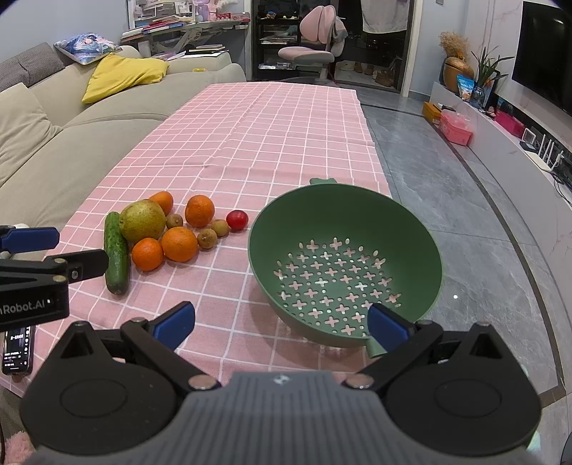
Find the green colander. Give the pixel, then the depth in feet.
(345, 265), 1 ft
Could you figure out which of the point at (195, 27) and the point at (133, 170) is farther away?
point at (195, 27)
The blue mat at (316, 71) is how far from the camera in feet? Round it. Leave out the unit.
Not in frame.
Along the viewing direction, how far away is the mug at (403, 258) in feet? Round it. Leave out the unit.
No mug in view.
